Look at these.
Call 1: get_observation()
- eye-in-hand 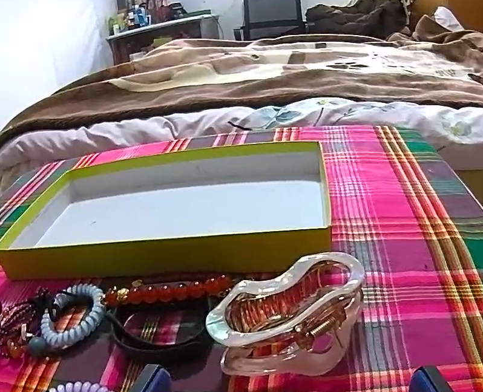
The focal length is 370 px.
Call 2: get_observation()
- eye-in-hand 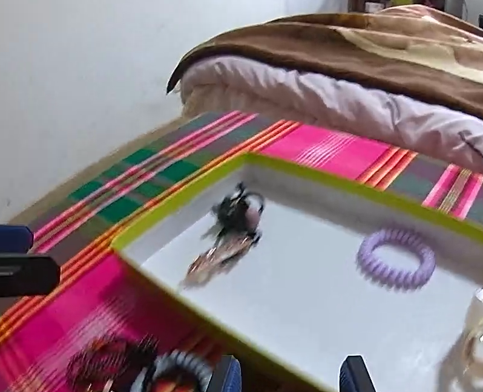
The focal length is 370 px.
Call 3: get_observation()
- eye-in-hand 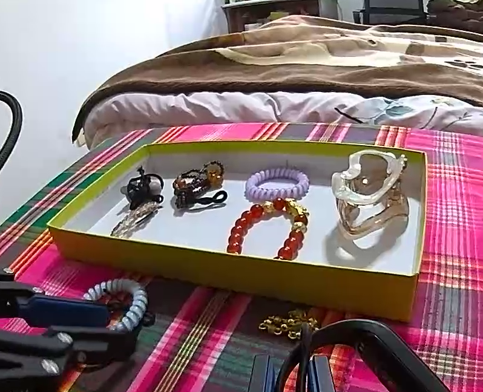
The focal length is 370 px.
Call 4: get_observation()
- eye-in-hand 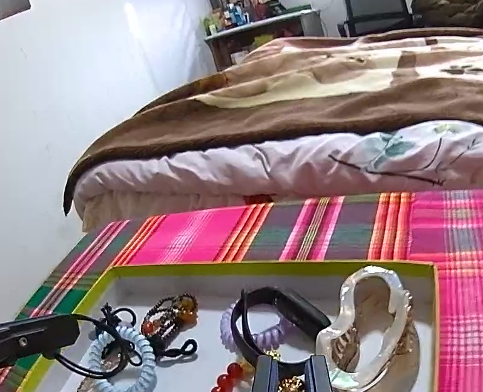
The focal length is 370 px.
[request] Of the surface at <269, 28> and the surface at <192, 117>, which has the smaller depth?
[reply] the surface at <192, 117>
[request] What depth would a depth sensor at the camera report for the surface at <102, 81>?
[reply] 1.76 m
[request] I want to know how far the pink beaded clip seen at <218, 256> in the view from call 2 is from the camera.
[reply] 0.26 m
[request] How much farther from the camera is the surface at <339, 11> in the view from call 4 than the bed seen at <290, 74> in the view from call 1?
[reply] 1.47 m
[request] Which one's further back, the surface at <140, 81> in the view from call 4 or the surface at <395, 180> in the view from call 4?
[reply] the surface at <140, 81> in the view from call 4
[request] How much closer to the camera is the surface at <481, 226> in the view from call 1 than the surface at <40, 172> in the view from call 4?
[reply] 1.19 m
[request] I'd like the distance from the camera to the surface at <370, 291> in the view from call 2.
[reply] 0.22 m
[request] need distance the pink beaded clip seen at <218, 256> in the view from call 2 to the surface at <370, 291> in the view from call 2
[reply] 0.11 m
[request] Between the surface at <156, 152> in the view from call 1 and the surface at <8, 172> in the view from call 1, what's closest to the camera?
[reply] the surface at <156, 152> in the view from call 1
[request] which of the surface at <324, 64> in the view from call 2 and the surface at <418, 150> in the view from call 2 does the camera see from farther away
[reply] the surface at <324, 64> in the view from call 2
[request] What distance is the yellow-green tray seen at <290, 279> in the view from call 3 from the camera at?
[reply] 0.19 m
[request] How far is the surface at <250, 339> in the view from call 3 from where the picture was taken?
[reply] 0.19 m
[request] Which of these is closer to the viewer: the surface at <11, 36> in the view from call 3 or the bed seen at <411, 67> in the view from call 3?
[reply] the bed seen at <411, 67> in the view from call 3
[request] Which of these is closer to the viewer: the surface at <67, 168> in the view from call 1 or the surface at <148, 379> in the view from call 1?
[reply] the surface at <148, 379> in the view from call 1
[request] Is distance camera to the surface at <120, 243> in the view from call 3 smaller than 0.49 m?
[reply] yep
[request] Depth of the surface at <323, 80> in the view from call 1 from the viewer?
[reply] 0.98 m
